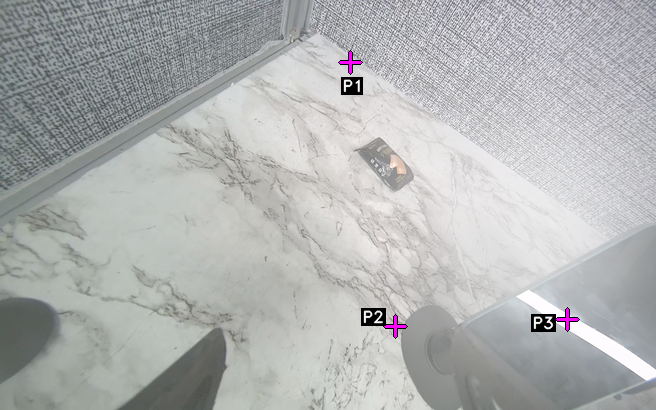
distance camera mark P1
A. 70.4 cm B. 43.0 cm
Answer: B. 43.0 cm
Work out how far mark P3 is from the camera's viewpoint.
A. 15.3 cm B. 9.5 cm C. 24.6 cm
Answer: A. 15.3 cm
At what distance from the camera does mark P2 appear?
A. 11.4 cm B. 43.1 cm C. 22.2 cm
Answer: C. 22.2 cm
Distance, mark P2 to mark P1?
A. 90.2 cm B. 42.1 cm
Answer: B. 42.1 cm
